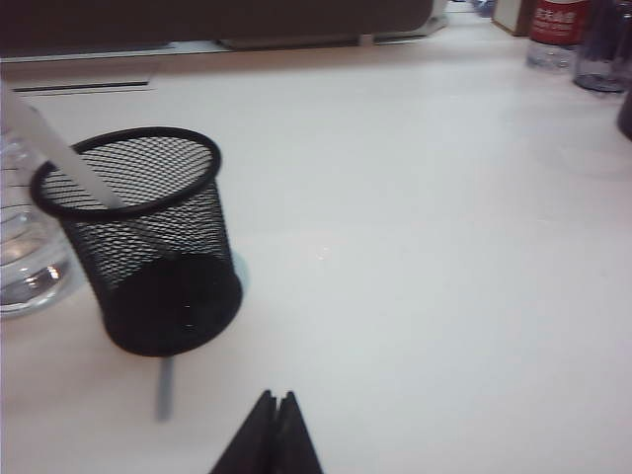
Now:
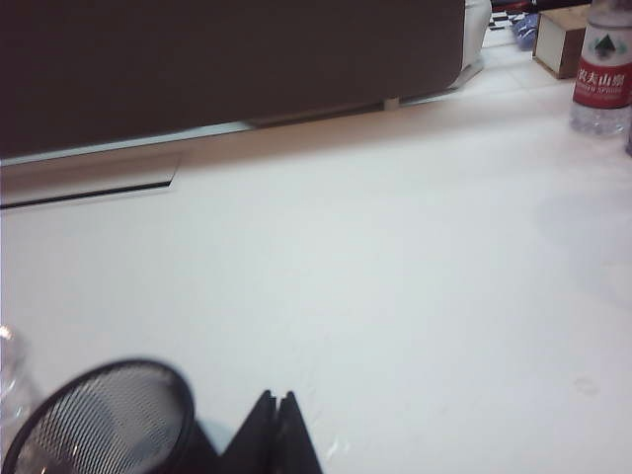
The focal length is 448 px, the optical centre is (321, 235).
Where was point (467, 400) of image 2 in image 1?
[449, 224]
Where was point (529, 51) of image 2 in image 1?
[488, 17]
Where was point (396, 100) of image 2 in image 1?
[370, 37]
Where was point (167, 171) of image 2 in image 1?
[143, 75]
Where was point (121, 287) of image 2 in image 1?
hidden
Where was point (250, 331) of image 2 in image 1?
[244, 182]
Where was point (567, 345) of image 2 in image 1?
[531, 193]
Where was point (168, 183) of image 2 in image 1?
[145, 83]
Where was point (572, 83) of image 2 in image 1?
[526, 38]
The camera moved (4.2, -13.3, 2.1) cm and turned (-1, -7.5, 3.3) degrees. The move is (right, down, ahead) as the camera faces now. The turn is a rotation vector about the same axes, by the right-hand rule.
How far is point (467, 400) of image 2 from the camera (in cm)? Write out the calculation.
Match in image 1: (449, 224)
Lens distortion: small
Without the rotation = (449, 224) rotated by (1, 7.5, -3.3) degrees = (514, 206)
Disparity in y = 206 - 400 = -194 px
Pixels from centre = 206 - 235 = -29 px
Depth = (focal length * move down - pixels from centre * move ahead) / disparity = (448 * (-13.3) - (-29) * 2.1) / (-194) = (-5958.4 - (-60.9)) / (-194) = -5897.5 / (-194) = 30.4 cm
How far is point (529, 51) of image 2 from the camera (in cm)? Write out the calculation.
Match in image 1: (488, 17)
Lens distortion: small
Without the rotation = (488, 17) rotated by (1, 7.5, -3.3) degrees = (546, -18)
Disparity in y = -18 - 51 = -69 px
Pixels from centre = -18 - 235 = -253 px
Depth = (focal length * move down - pixels from centre * move ahead) / disparity = (448 * (-13.3) - (-253) * 2.1) / (-69) = (-5958.4 - (-531.3)) / (-69) = -5427.1 / (-69) = 78.7 cm
